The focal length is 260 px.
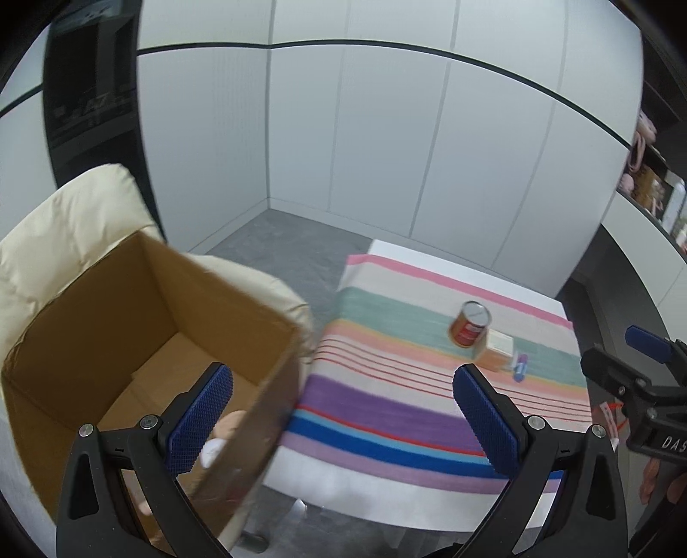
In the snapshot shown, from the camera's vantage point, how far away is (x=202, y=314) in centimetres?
31.1

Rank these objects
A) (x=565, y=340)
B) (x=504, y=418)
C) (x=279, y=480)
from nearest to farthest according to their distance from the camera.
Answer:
(x=504, y=418), (x=279, y=480), (x=565, y=340)

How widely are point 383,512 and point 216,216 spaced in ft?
4.478

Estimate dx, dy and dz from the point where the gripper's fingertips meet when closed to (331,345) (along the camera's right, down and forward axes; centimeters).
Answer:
(-1.5, 4.9, 26.5)

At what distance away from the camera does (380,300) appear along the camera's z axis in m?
0.475

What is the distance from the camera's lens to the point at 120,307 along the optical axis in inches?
10.82

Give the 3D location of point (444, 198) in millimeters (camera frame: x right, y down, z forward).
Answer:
(480, -432, 1120)

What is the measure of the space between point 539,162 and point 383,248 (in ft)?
2.929

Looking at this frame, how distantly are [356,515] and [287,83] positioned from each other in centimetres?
156.9

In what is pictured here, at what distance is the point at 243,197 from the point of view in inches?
52.68

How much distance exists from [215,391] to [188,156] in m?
1.169

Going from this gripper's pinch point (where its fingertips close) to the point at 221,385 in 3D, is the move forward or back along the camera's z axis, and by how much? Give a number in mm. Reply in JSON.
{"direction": "back", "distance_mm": 35}

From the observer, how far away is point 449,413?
329 millimetres

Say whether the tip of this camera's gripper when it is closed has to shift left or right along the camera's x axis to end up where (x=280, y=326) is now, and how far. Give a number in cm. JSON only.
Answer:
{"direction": "left", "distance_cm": 5.5}

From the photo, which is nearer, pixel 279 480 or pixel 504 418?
pixel 504 418

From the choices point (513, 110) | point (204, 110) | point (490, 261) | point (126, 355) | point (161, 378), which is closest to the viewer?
point (126, 355)

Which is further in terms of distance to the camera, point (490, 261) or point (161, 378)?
point (490, 261)

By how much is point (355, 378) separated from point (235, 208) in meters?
1.276

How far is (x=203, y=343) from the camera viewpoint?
0.383 metres

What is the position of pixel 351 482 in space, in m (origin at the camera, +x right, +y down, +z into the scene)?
(0.012, 0.231, 0.257)

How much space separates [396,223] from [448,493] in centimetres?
124.6

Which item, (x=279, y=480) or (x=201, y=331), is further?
(x=201, y=331)

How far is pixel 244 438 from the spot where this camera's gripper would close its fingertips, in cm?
11.1

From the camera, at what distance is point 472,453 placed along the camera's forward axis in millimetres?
283

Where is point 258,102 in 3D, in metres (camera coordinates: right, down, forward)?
(-0.441, -0.988, 1.079)

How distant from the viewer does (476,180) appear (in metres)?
0.992

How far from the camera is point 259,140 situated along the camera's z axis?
48.90 inches
